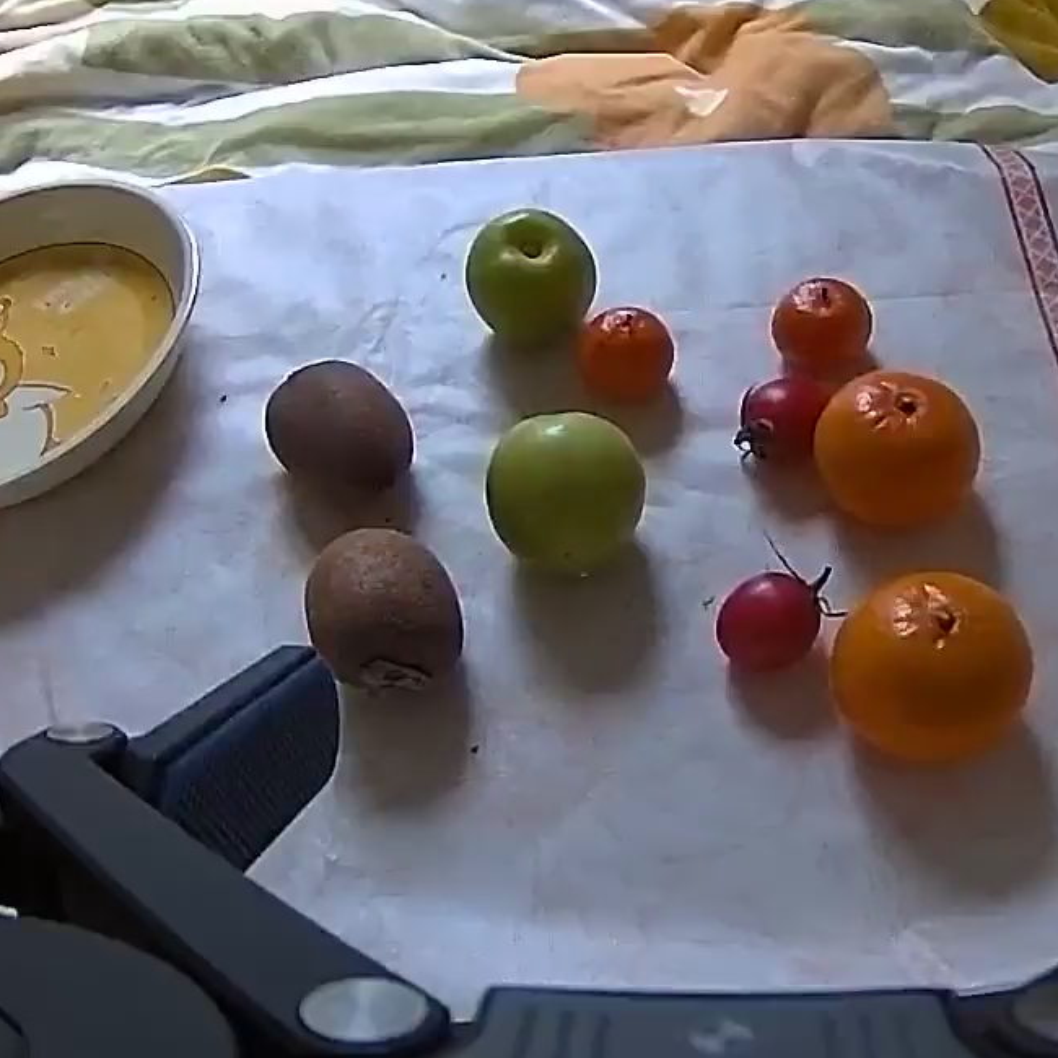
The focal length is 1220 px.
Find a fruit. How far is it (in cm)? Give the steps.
Location: (565, 490)
Edge pixels: (555, 413), (578, 577)
Size in the image = √((578 − 555)² + (577 − 413)²) = 166 px
Actual size ≈ 5.7 cm
Distance = focal length × actual size / size in the image = 1220 × 5.7 / 166 = 41.9 cm
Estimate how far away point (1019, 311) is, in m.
0.52
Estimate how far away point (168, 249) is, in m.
0.52
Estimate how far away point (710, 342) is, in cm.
50.6
